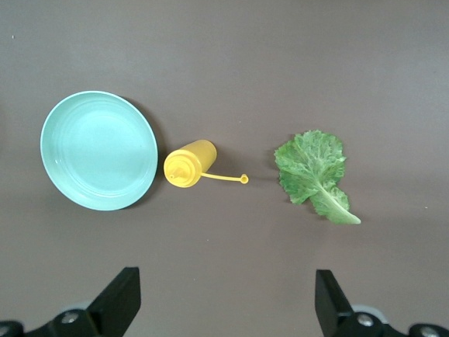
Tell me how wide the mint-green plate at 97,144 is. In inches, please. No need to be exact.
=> About 8 in.
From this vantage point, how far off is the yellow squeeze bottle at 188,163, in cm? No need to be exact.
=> About 36 cm.
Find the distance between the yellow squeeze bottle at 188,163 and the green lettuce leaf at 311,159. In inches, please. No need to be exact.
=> About 8 in.
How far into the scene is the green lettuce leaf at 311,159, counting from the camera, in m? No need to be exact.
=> About 0.48 m.
